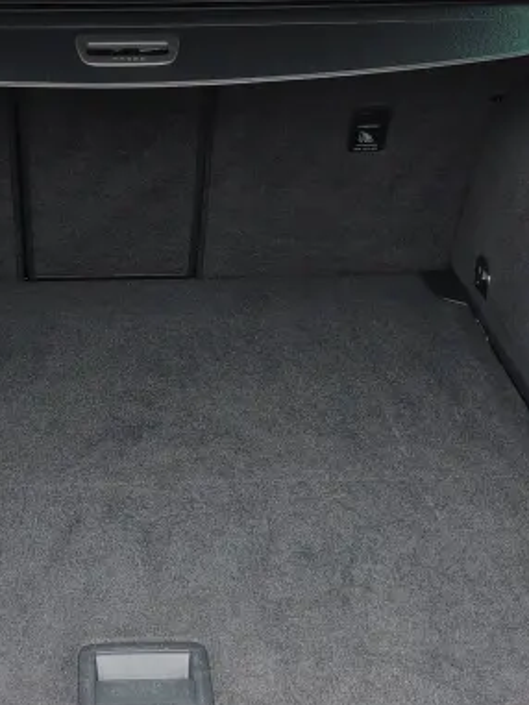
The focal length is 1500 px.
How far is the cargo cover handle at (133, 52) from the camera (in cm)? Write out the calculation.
Opposite edges: (76, 51), (178, 52)
True size ≈ 12.0 cm
Apparent size = √((178 − 76)² + (52 − 51)²) = 102 px
Depth = focal length × true size / apparent size = 1500 × 12.0 / 102 = 176.5 cm
